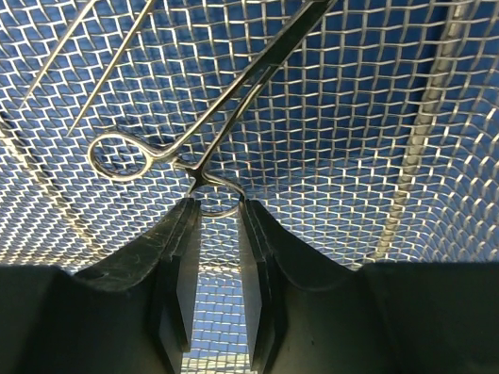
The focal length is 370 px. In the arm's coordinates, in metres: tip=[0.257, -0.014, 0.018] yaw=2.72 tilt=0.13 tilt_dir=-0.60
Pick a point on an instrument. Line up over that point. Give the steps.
Instrument: at (269, 61)
Going straight down, the gripper lands at: (214, 188)
Gap right in the image: about 0.016 m
Gap up in the image: about 0.062 m
Image right, in the arm's axes = (cos(yaw), sin(yaw)) = (cos(2.72), sin(2.72)) = (-0.912, 0.409)
Image up, in the arm's axes = (-sin(yaw), cos(yaw)) = (-0.409, -0.912)
Move = gap right * image right + gap up * image up = 0.016 * (-0.912, 0.409) + 0.062 * (-0.409, -0.912) = (-0.040, -0.050) m
Goal = tip + move = (0.257, -0.014) + (-0.040, -0.050) = (0.217, -0.064) m
Distance to move = sqrt((-0.040)^2 + (-0.050)^2) = 0.064 m
Lined up already (within 0.02 m)? 0.064 >= 0.02, so no
